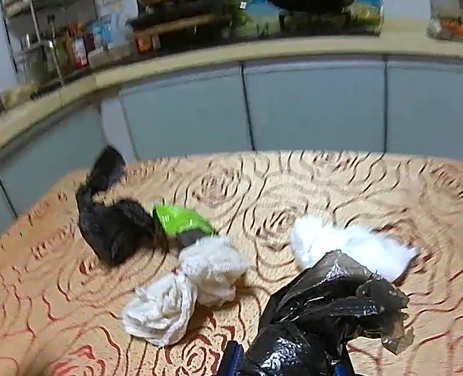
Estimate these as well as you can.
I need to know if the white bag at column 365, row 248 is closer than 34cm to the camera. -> yes
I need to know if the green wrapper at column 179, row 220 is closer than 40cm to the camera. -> yes
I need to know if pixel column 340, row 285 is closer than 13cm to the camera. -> yes
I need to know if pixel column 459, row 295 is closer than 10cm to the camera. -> no
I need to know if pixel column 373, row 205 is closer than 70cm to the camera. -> yes
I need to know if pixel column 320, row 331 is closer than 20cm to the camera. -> yes
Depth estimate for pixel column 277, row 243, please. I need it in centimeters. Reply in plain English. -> Approximately 28.8cm.
